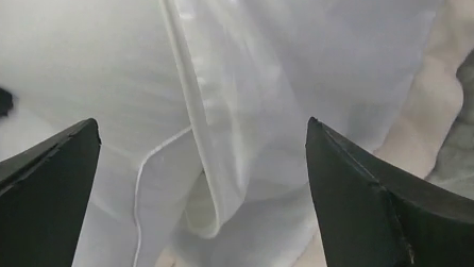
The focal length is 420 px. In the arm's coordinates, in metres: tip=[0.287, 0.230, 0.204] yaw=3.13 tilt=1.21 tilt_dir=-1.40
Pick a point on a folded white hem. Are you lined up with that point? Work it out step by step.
Folded white hem: pixel (217, 199)
Going straight down, the gripper lands at: (269, 155)
Offset right in the image ≈ -0.025 m
Offset up in the image ≈ -0.022 m
Image right, in the arm's axes = (cos(yaw), sin(yaw)) = (cos(3.13), sin(3.13)) = (-1.000, 0.012)
Image up, in the arm's axes = (-sin(yaw), cos(yaw)) = (-0.012, -1.000)
Move = offset right * image right + offset up * image up = -0.025 * (-1.000, 0.012) + (-0.022) * (-0.012, -1.000) = (0.025, 0.022) m
Target = tip + move = (0.287, 0.230) + (0.025, 0.022) = (0.312, 0.252) m
Length of the move = sqrt(0.025^2 + 0.022^2) = 0.033 m
Lined up (within 0.02 m)? 0.033 >= 0.02, so no
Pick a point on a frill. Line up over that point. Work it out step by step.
Frill: pixel (461, 50)
Going straight down, the gripper lands at: (269, 155)
Offset right in the image ≈ 0.107 m
Offset up in the image ≈ 0.078 m
Image right, in the arm's axes = (cos(yaw), sin(yaw)) = (cos(3.13), sin(3.13)) = (-1.000, 0.012)
Image up, in the arm's axes = (-sin(yaw), cos(yaw)) = (-0.012, -1.000)
Move = offset right * image right + offset up * image up = 0.107 * (-1.000, 0.012) + 0.078 * (-0.012, -1.000) = (-0.108, -0.077) m
Target = tip + move = (0.287, 0.230) + (-0.108, -0.077) = (0.179, 0.153) m
Length of the move = sqrt((-0.108)^2 + (-0.077)^2) = 0.133 m
Lined up to begin with (within 0.02 m)? 0.133 >= 0.02, so no
